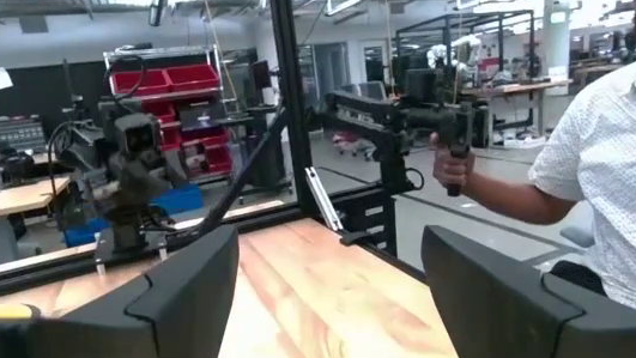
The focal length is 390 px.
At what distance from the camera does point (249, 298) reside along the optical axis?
1.769 feet

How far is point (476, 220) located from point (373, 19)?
11.325 feet

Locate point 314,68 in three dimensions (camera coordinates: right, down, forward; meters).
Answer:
(-0.058, -1.529, 5.386)

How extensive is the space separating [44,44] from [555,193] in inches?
224.82

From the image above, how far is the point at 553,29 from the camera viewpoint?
530.4 cm

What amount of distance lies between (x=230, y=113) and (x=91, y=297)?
479.5 cm

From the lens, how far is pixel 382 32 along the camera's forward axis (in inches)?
216.90

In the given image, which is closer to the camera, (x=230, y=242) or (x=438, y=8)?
(x=230, y=242)

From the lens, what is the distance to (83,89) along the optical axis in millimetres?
4660

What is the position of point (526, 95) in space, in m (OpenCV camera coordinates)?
(2.832, -1.143, 5.404)

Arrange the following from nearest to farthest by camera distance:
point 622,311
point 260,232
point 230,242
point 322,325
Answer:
point 622,311 → point 230,242 → point 322,325 → point 260,232

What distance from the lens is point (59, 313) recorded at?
1.787ft

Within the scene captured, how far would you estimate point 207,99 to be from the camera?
5146 mm

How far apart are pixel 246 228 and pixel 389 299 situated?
39.9 centimetres

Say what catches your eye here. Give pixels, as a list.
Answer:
- person [618, 199]

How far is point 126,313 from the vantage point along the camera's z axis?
0.195 feet

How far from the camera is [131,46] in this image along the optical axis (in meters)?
5.07

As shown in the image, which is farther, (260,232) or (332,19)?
(332,19)
